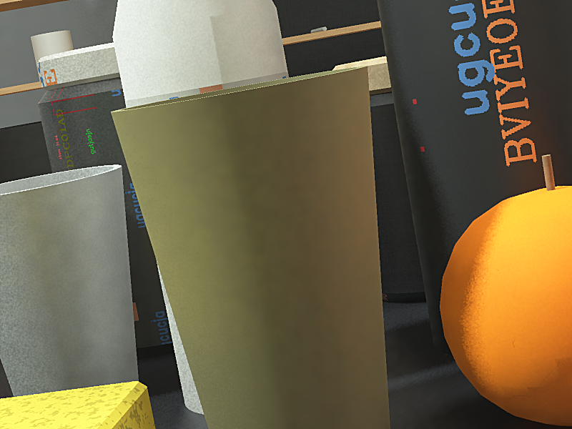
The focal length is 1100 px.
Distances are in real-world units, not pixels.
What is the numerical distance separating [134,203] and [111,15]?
3.818 m

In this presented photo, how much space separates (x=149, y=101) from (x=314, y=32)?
5.257 ft

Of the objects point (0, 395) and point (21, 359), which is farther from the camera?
point (0, 395)

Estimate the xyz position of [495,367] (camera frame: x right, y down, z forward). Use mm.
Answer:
(58, 42, 305)

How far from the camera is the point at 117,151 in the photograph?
0.476 metres

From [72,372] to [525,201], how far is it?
0.639ft

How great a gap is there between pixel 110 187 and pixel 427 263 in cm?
12.5

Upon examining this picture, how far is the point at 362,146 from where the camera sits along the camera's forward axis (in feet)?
1.037

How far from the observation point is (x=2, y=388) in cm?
48.6

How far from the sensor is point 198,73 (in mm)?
371

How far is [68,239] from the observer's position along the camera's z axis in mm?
412

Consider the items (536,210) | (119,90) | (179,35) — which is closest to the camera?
(536,210)

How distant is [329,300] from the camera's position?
12.23 inches

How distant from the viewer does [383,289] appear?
0.510 meters

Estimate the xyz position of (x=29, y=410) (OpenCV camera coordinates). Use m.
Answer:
(-0.071, 0.054, 0.305)

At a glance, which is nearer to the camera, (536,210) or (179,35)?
(536,210)

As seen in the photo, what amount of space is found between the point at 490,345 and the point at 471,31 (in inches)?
4.85

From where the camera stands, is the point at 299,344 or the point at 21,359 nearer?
the point at 299,344

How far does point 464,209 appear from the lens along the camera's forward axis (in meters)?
0.392

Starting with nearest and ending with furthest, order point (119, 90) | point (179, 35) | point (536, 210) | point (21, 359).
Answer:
point (536, 210) → point (179, 35) → point (21, 359) → point (119, 90)

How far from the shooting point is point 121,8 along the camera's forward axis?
38.4 cm

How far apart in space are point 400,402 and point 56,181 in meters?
0.185

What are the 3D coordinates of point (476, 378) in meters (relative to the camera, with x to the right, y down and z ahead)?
(0.054, 0.047, 0.314)
